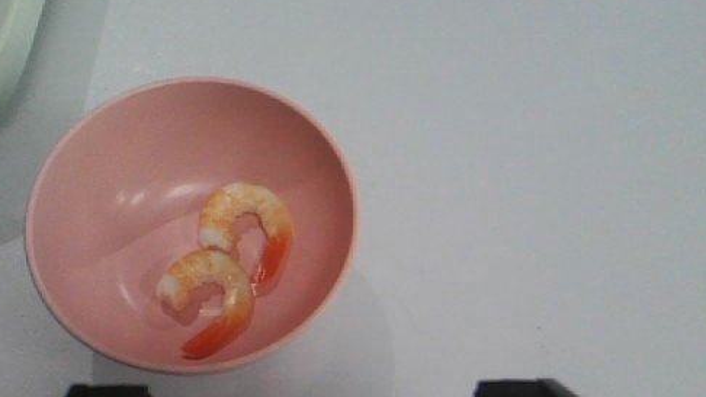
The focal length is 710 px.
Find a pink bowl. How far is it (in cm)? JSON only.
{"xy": [122, 186], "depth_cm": 33.0}
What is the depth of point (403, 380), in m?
0.325
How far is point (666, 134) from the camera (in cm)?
38.3
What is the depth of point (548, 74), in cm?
39.9
